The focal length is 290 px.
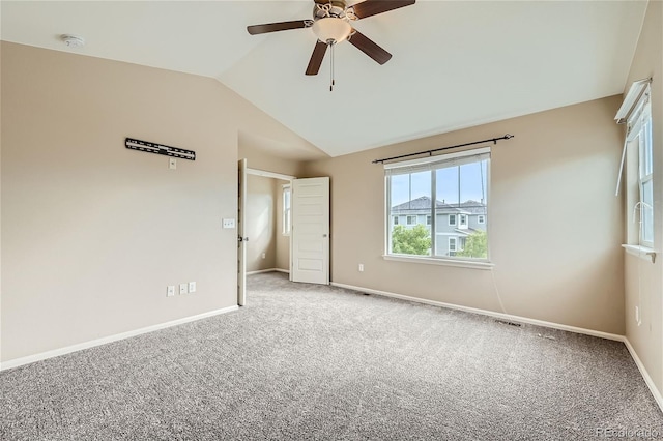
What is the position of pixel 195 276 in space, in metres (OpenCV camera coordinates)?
(-1.64, 0.68, 3.48)

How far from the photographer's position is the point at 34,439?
5.09ft

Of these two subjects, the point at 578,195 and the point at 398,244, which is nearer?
the point at 578,195

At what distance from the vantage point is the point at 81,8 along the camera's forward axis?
216cm

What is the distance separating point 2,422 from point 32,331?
1005 millimetres

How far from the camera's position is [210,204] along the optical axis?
143 inches

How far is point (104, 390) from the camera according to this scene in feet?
6.56

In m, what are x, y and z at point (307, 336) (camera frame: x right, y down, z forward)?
(-0.25, 1.18, 2.93)

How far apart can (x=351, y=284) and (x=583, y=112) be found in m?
3.78

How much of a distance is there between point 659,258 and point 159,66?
458 cm

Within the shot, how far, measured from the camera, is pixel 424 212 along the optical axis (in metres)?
4.21

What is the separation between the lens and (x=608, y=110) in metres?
2.87

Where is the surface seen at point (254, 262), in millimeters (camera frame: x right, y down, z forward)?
(-1788, 972, 6688)

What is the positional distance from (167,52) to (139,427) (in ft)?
10.4

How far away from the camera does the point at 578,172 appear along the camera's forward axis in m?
2.99

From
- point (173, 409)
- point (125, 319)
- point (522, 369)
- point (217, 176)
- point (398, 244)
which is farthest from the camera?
point (398, 244)

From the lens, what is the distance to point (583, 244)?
2.96 metres

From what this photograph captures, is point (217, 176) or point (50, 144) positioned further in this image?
point (217, 176)

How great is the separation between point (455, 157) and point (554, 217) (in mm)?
1329

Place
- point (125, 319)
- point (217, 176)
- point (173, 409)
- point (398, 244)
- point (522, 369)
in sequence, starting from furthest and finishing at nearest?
point (398, 244), point (217, 176), point (125, 319), point (522, 369), point (173, 409)

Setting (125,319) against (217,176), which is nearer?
(125,319)

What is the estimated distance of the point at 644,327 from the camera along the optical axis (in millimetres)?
2193

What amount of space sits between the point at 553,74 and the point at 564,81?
164 mm
